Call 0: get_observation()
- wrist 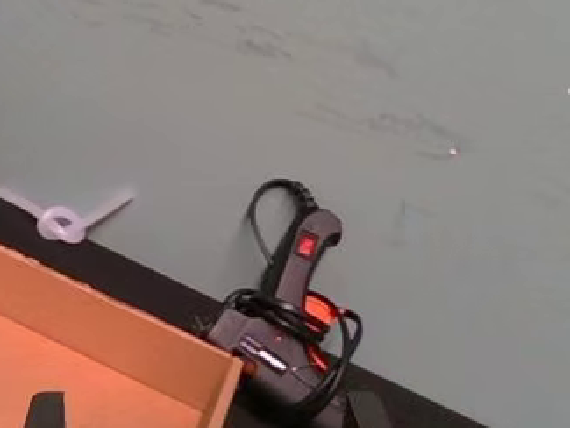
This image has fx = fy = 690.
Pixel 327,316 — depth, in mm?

379 millimetres.

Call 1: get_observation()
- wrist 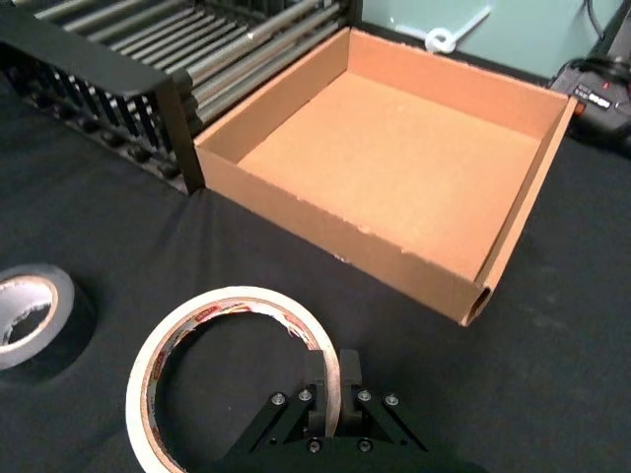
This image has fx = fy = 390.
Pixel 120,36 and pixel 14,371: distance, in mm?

346 millimetres.

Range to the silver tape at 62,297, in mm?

196 millimetres.

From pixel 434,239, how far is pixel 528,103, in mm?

149 millimetres.

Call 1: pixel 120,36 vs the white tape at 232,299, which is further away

Pixel 120,36.

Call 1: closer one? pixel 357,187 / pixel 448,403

Pixel 448,403.

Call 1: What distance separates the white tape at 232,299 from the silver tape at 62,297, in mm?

87 millimetres.

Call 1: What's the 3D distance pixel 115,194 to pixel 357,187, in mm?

174 millimetres.

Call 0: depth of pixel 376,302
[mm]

421 millimetres.

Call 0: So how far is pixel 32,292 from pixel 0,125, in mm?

144 millimetres.

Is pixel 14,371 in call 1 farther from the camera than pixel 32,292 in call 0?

No.

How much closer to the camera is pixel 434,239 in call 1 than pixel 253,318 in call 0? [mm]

115 millimetres.

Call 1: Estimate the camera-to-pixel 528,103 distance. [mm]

302 millimetres.

